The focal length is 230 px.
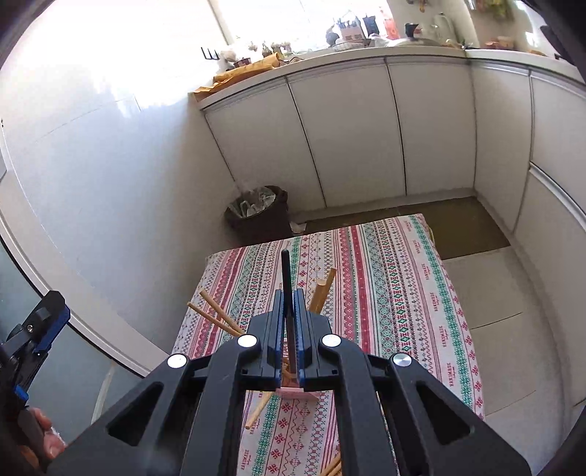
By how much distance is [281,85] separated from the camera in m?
0.73

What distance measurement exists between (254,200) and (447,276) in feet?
2.69

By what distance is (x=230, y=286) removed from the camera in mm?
532

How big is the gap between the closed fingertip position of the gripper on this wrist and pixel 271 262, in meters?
0.42

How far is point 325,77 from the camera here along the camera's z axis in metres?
0.68

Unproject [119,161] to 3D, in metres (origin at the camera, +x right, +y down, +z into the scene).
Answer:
(-0.463, -0.221, 0.458)

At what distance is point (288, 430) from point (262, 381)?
12.08 inches

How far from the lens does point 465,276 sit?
0.63 metres

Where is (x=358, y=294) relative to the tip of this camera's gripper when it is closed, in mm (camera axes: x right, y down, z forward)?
(130, 65, 282)

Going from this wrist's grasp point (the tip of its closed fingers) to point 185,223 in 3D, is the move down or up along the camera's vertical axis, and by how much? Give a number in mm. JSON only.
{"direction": "up", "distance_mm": 98}

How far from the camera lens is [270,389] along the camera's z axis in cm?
6.7

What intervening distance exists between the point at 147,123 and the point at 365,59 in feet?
2.64

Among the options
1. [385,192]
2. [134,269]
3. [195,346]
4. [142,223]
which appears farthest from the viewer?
[385,192]

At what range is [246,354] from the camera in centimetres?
7.1

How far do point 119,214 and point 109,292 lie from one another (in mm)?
199

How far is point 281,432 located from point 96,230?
0.56 m

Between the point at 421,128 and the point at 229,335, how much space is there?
99.6cm

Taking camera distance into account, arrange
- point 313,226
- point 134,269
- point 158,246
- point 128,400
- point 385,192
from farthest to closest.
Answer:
point 313,226 > point 385,192 > point 158,246 > point 134,269 > point 128,400

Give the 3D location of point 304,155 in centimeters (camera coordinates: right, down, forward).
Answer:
(6.5, -37.0, 92.0)

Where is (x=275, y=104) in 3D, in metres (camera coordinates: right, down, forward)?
(-0.057, -0.550, 0.785)

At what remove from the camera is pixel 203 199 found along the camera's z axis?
2.688 ft

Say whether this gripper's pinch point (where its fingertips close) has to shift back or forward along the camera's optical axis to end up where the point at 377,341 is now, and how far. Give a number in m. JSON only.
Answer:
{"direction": "forward", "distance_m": 0.200}

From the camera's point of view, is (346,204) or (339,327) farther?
(346,204)

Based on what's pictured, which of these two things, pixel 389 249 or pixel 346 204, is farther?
pixel 346 204

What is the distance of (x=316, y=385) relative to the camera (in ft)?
0.21

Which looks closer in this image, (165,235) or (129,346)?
(129,346)

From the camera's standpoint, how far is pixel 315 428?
0.25 metres
